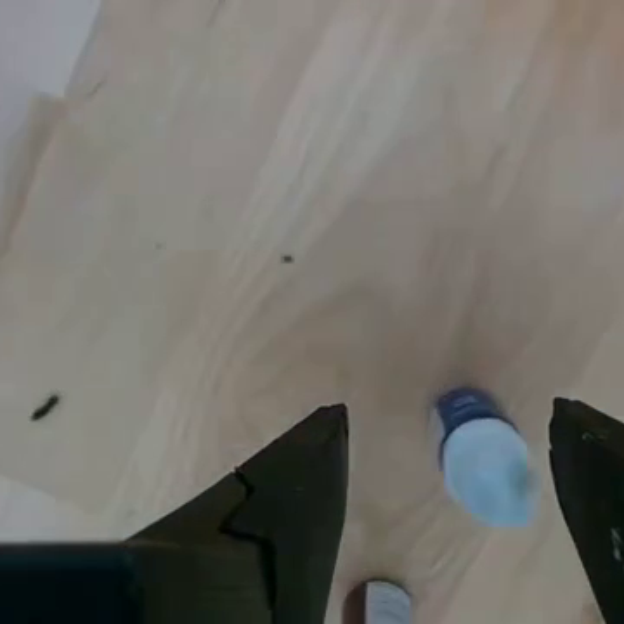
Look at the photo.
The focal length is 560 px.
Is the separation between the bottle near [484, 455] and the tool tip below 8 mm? no
